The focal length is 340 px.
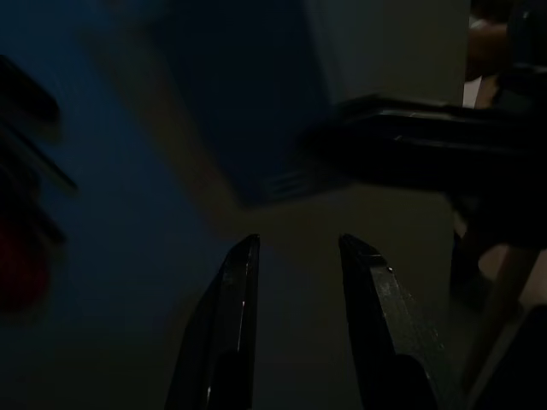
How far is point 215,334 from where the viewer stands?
69 mm

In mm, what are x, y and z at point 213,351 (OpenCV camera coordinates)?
(-12, 28, 67)

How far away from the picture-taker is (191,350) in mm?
71

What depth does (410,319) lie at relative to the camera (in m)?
0.07

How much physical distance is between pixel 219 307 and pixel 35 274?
0.12m

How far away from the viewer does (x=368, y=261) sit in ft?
0.29

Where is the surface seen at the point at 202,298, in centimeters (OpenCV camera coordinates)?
(-1.7, 2.3, 8.5)

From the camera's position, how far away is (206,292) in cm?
8.6

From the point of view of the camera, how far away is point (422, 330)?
69 mm

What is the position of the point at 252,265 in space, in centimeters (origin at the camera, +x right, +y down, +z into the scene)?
(-0.5, 1.5, 8.8)

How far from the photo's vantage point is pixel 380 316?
0.07m

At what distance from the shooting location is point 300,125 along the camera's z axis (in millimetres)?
135

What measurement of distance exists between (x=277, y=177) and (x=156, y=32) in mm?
72

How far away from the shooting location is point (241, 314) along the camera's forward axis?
72 millimetres
